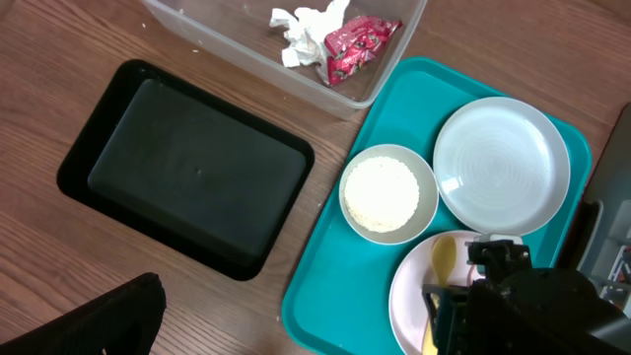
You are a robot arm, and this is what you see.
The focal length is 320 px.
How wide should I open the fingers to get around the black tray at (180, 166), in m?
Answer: approximately 0.272 m
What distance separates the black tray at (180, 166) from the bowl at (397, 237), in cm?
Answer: approximately 29.4 cm
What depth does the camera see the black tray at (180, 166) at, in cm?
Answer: approximately 42.1 cm
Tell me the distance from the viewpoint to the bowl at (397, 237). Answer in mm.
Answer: approximately 399 mm
